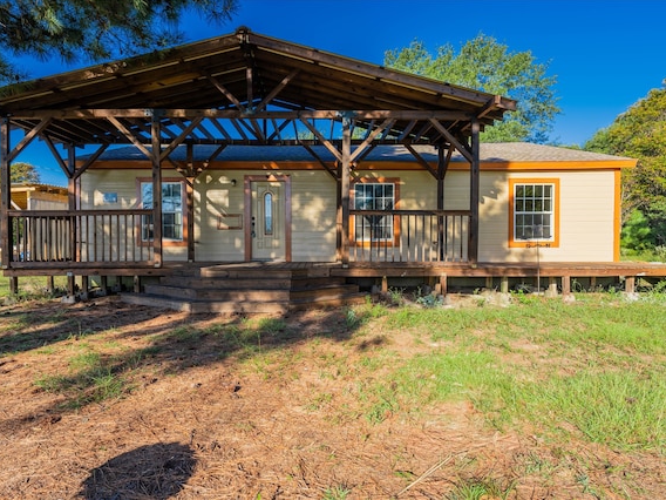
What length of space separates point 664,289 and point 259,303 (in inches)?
330

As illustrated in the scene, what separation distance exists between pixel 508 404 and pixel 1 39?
21.0ft

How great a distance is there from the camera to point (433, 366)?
386 centimetres

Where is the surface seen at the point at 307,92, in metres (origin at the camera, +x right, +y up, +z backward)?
(-0.54, 3.36, -7.98)

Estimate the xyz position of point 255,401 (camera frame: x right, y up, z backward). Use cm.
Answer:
(-67, -130, -321)

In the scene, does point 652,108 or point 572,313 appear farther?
point 652,108

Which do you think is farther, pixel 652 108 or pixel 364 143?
pixel 652 108

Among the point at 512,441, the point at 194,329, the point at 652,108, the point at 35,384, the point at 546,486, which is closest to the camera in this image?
the point at 546,486

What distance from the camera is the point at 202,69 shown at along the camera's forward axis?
6965mm

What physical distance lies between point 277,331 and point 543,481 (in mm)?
3730

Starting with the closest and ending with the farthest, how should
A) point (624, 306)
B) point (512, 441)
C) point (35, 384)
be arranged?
point (512, 441) < point (35, 384) < point (624, 306)

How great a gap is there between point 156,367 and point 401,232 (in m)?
6.73

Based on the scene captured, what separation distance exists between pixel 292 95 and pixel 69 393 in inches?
279

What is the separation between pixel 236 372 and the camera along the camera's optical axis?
3.85 metres

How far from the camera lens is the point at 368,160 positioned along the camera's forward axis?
30.4 ft

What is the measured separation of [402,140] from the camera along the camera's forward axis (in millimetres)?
8499

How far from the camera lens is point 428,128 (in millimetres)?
7826

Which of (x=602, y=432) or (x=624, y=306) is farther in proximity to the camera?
(x=624, y=306)

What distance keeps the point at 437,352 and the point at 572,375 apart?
1.29 meters

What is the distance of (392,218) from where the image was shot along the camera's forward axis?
30.4 ft

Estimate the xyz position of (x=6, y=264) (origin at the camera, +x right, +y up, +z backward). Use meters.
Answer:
(-6.28, -0.28, -7.07)

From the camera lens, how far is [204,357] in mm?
4306

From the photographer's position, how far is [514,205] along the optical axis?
9.40 meters
